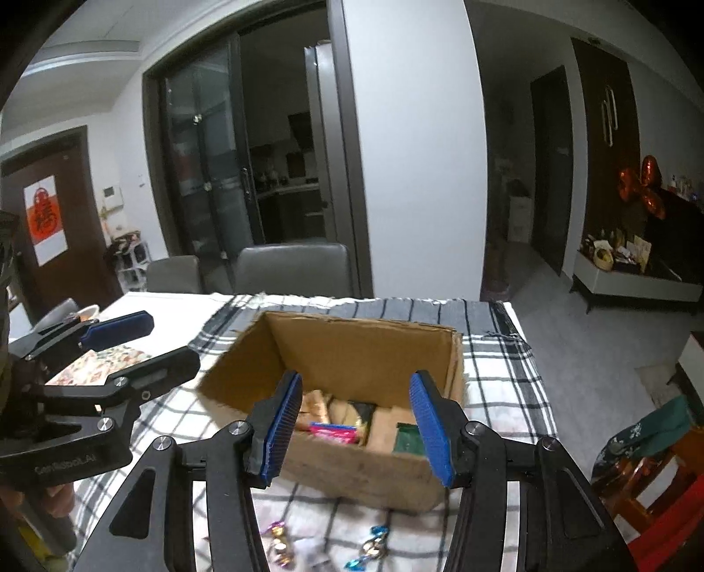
> From where this photo was taken, how far away is the spot at pixel (499, 141)? Answer in cm.
265.7 centimeters
> Tell me the distance from the viewpoint to the spot at pixel (352, 515). Answer in cm.
22.8 centimeters
> how far the spot at pixel (375, 425) from the spot at pixel (433, 140)
Answer in cm.
117.3 centimeters
> Based on this photo, what's the distance between the spot at pixel (455, 235) and the spot at pixel (499, 141)? Answer in cm.
262.2 centimeters
> What's the distance from my viewpoint to the spot at pixel (240, 384)? Answer in cm.
27.9 centimeters
